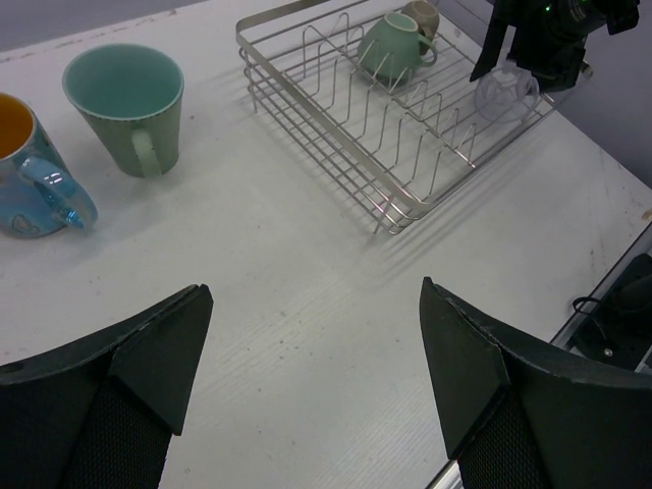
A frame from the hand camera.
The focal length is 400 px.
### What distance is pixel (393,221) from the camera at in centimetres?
46.4 cm

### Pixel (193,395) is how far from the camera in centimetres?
35.8 cm

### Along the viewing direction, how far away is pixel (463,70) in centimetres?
67.0 cm

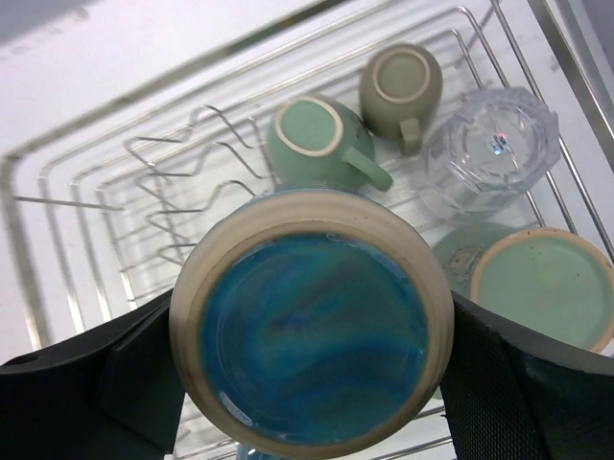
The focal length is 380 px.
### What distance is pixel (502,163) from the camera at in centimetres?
22.1 cm

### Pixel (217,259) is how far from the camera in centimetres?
9.8 cm

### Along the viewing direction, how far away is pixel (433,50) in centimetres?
34.3 cm

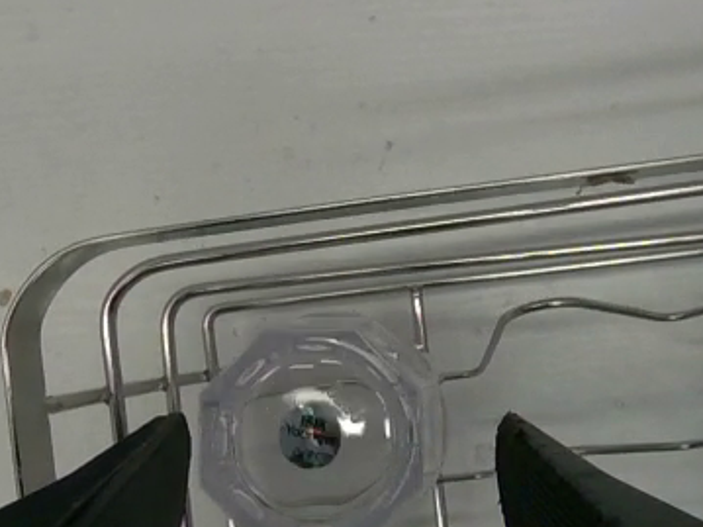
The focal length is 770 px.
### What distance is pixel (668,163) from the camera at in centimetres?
24.9 cm

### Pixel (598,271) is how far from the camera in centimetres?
24.8 cm

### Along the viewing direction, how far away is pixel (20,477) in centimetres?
14.1 cm

